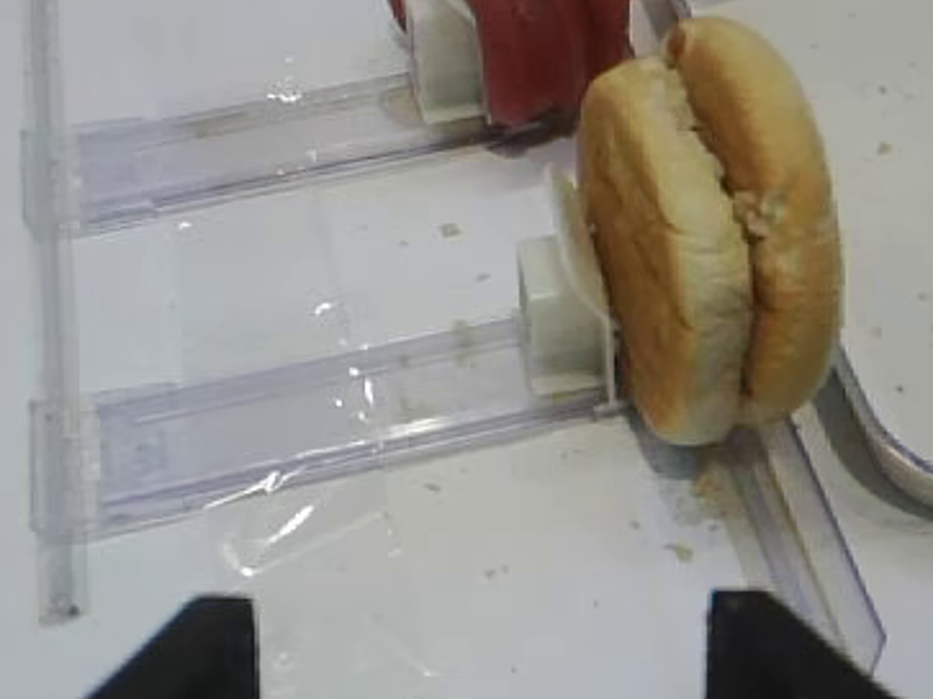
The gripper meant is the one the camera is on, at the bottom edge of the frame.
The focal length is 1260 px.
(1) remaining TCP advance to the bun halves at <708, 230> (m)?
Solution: 0.141 m
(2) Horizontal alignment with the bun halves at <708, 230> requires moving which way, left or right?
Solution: right
